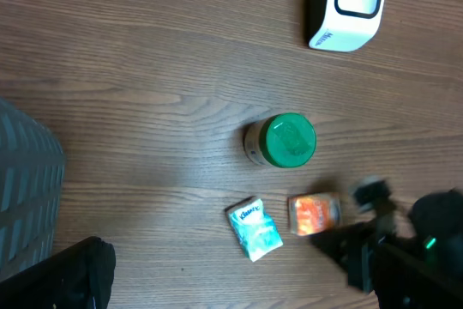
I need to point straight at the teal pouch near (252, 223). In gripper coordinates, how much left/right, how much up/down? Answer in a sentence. The alignment correction needed for the teal pouch near (252, 223) in the gripper's own frame is 1.8 centimeters to the right and 17.1 centimeters down.
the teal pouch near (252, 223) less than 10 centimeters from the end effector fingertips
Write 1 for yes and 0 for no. 0
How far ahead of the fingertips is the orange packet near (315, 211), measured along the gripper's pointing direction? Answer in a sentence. Ignoring sideways offset, the orange packet near (315, 211) is ahead of the fingertips along the tool axis by 25.6 centimeters.
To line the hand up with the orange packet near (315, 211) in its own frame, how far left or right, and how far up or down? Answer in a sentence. The alignment correction needed for the orange packet near (315, 211) in the gripper frame is 11.1 centimeters to the right and 17.9 centimeters down.
